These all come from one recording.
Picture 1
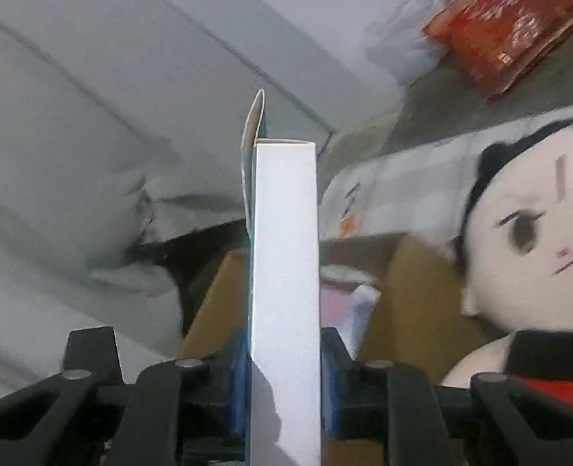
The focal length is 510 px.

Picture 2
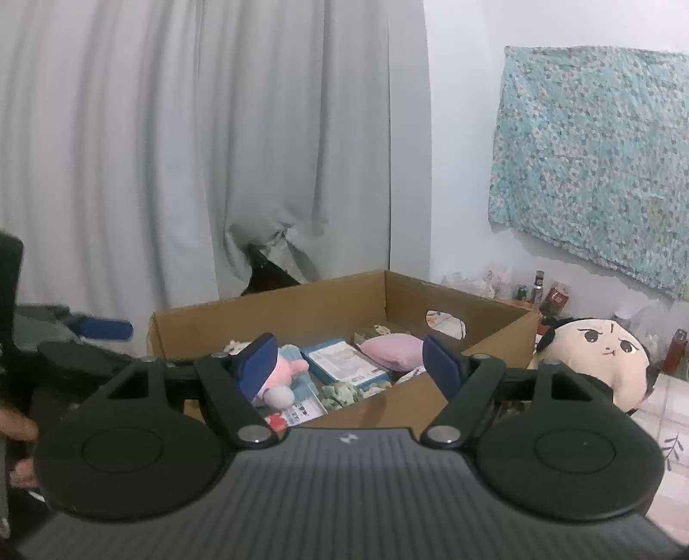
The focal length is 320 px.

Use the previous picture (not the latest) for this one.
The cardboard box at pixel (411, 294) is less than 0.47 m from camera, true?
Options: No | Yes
Yes
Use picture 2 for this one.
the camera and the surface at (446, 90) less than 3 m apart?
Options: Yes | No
Yes
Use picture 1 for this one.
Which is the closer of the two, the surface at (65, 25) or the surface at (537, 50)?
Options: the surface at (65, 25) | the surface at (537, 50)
the surface at (537, 50)
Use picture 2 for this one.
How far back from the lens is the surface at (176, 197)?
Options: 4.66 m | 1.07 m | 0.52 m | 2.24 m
1.07 m
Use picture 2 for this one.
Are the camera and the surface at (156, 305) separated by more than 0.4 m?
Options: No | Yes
Yes
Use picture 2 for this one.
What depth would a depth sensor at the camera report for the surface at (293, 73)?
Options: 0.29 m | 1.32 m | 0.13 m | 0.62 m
1.32 m
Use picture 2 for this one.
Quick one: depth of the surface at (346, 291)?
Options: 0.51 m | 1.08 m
0.51 m
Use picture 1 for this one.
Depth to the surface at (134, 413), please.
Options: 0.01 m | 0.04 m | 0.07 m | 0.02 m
0.07 m
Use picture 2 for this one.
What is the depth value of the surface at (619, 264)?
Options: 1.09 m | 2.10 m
1.09 m
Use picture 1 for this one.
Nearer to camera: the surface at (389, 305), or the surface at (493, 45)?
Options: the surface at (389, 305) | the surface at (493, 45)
the surface at (389, 305)
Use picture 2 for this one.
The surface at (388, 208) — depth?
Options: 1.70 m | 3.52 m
1.70 m
